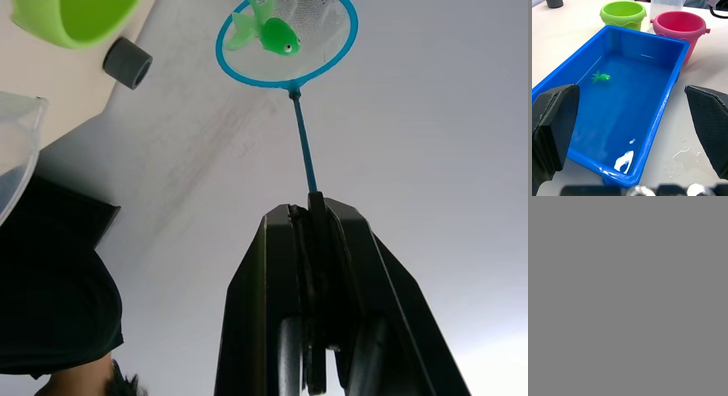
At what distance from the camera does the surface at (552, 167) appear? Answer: 2.6 inches
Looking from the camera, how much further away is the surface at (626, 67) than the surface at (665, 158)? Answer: 5.4 inches
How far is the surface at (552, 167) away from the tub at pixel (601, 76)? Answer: 11.2 inches
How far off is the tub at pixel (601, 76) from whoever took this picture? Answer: 13.3 inches
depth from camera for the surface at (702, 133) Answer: 3.3 inches
